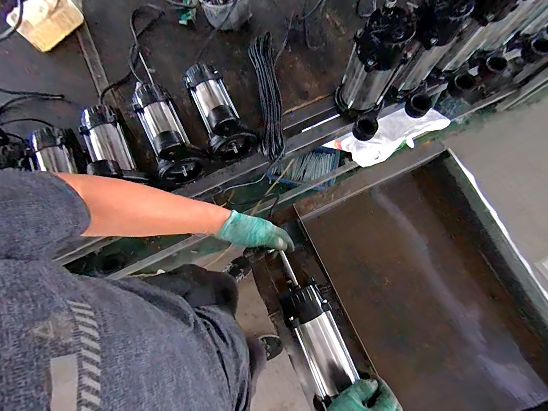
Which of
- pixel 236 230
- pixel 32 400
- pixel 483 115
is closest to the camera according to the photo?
pixel 32 400

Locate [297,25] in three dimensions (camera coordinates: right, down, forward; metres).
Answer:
(0.066, -0.512, 0.734)

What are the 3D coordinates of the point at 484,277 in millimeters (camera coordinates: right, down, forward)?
(535, 183, 654)

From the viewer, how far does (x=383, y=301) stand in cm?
77.2

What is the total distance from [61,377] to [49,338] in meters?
0.031

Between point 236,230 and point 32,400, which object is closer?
point 32,400

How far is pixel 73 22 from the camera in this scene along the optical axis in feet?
2.365

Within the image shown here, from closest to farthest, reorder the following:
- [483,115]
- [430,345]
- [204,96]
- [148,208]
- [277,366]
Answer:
[148,208], [204,96], [430,345], [277,366], [483,115]

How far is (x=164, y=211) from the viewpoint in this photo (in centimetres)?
42.9

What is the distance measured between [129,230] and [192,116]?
1.183ft

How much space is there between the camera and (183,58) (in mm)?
750

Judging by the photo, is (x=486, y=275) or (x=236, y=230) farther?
(x=486, y=275)

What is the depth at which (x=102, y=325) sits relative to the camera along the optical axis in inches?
9.33

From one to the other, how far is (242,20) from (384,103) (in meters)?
0.465

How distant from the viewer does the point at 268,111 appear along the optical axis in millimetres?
632

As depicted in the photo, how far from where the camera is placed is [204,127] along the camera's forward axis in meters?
0.687

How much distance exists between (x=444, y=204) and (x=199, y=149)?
0.642 metres

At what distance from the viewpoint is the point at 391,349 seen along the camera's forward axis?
29.48 inches

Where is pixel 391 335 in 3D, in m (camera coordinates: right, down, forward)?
(0.345, 0.381, 0.753)

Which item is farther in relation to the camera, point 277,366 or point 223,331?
point 277,366

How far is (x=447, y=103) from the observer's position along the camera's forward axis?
1491 millimetres

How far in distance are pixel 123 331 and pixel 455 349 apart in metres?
0.814

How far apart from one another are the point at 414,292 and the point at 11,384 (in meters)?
0.824
